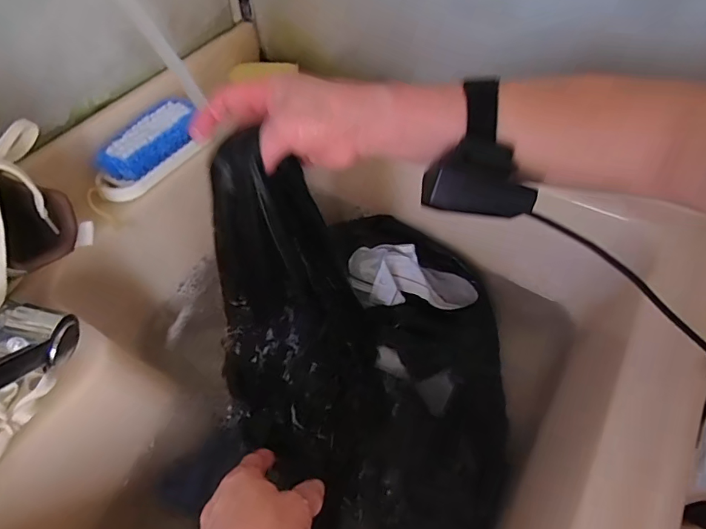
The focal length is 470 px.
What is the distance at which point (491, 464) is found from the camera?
0.47 metres

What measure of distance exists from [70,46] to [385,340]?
43.4 centimetres

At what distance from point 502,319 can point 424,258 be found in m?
0.12

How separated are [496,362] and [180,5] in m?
0.57

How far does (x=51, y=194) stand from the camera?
38.9 cm

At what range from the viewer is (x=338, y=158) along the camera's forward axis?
340 millimetres

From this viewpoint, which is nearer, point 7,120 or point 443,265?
point 7,120

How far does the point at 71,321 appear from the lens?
34.5 centimetres

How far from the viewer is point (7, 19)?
16.00 inches

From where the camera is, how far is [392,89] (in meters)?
0.32

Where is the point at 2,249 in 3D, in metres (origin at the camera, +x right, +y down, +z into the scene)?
(-0.254, -0.011, 0.345)

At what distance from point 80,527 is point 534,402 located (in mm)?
440

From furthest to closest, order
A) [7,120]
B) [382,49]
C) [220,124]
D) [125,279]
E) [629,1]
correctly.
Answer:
1. [382,49]
2. [125,279]
3. [7,120]
4. [629,1]
5. [220,124]

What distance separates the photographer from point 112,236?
49.3 cm

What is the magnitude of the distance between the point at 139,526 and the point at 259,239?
29.1 cm

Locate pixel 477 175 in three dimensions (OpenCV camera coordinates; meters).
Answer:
(0.079, -0.056, 0.301)

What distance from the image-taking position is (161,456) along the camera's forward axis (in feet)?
1.53

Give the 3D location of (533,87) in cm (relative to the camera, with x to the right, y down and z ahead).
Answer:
(12.1, -11.9, 31.9)

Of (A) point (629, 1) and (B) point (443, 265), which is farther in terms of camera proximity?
(B) point (443, 265)

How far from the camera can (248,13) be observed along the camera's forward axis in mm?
653

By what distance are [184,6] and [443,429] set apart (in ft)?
1.92

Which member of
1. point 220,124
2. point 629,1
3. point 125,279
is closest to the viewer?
point 220,124
